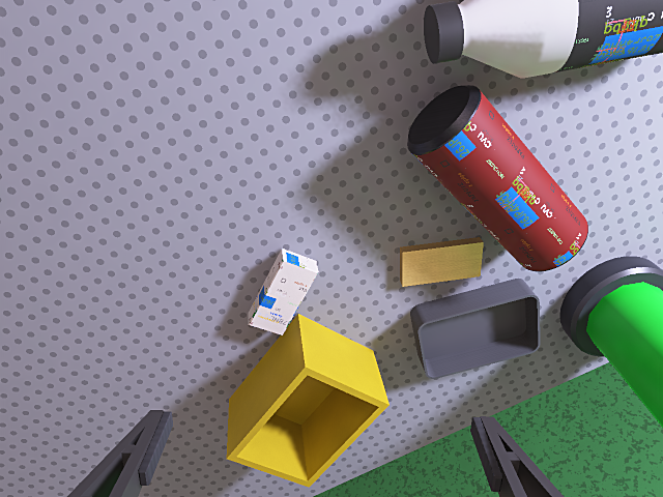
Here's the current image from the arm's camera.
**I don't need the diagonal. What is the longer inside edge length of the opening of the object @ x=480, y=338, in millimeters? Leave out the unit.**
92

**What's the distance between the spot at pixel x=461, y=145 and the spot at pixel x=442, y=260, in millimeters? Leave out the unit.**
115

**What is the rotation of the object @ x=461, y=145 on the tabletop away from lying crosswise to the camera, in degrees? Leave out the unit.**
45

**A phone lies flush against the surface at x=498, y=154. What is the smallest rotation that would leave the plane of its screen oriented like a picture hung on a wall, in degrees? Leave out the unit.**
69

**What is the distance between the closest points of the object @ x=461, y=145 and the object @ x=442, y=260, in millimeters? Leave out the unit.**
13

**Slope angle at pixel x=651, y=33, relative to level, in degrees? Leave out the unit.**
25

